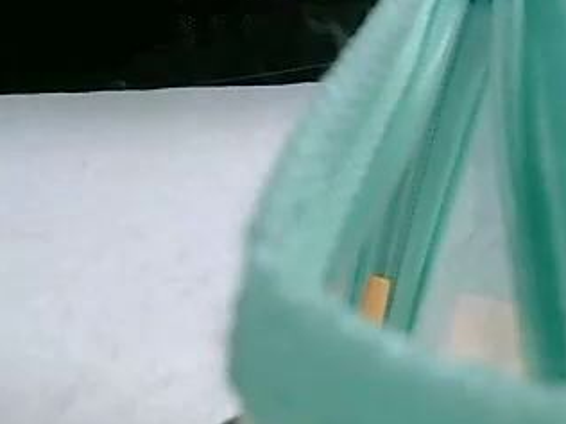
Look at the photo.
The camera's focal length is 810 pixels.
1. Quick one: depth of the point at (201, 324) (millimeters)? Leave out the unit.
348
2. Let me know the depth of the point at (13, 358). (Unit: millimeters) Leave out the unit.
331
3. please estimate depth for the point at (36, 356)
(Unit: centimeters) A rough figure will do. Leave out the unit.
33
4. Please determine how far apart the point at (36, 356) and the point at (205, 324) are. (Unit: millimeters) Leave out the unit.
70
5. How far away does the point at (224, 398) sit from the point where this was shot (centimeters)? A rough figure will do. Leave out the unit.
32
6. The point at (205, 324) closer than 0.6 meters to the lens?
Yes
